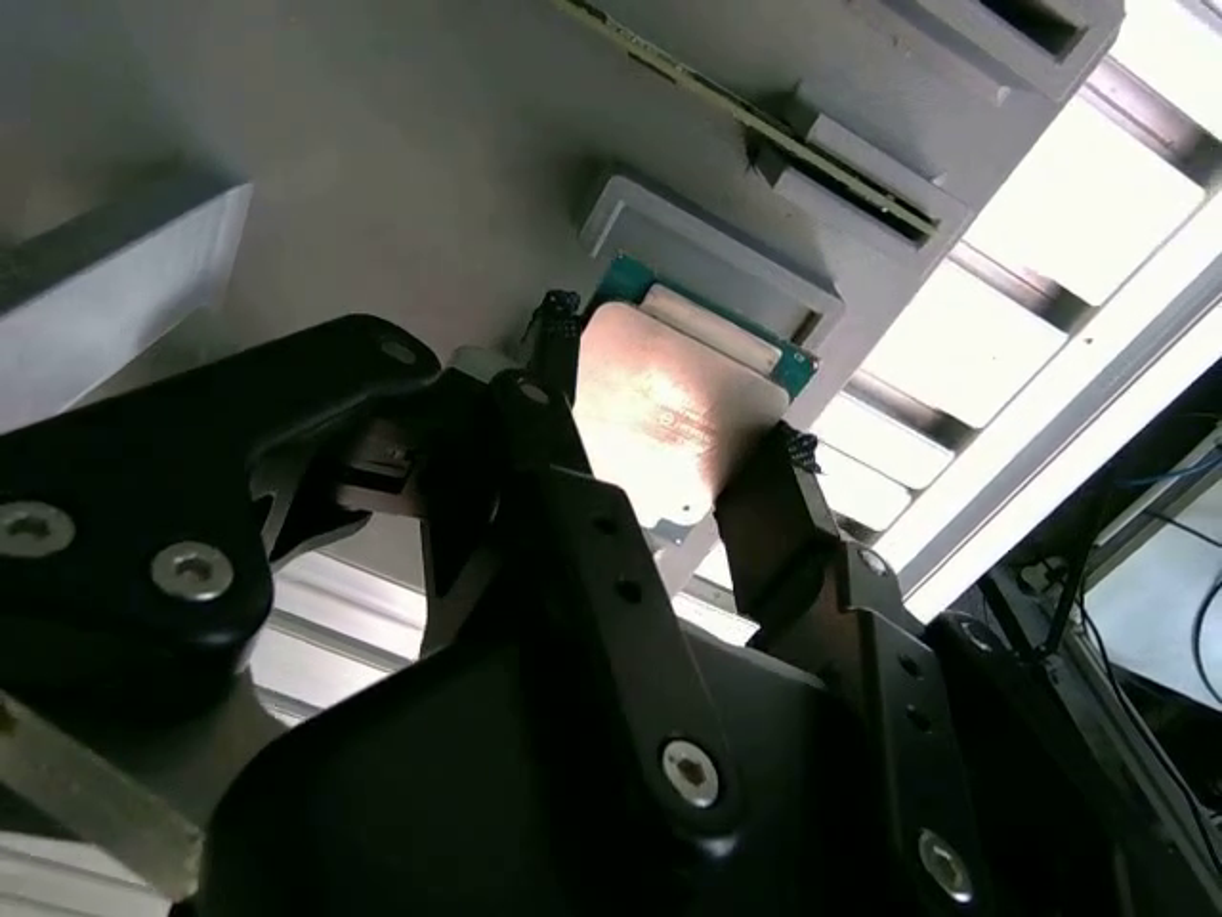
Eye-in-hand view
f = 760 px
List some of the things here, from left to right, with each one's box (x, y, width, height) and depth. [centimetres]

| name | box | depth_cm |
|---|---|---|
| gray metal block | [0, 174, 250, 258] | 12.1 |
| gray metal block | [0, 0, 1058, 424] | 16.0 |

